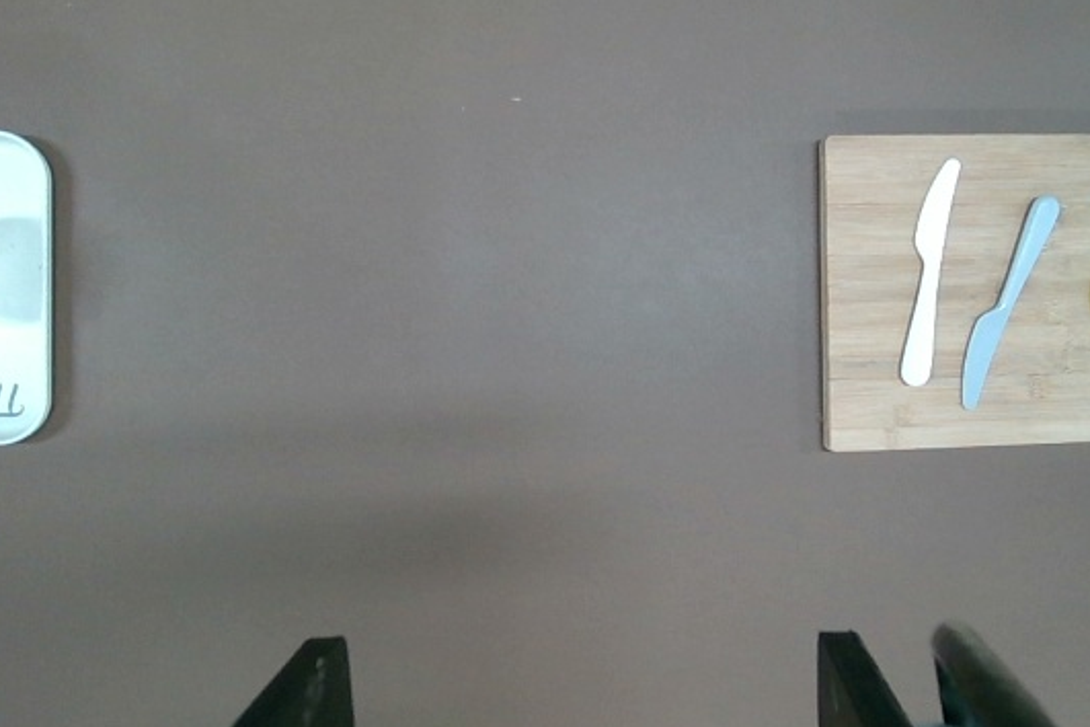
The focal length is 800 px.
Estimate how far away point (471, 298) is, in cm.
58.7
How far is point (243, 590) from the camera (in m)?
0.58
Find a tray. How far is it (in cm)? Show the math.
Position in the image: (5, 302)
Edges: (14, 134), (14, 444)
Size in pixels = 444 - 134 = 310 px
Physical size ~ 21.9 cm
Distance from the camera = focal length * physical size / size in pixels = 800 * 21.9 / 310 = 56.5 cm
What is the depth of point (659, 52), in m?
0.59
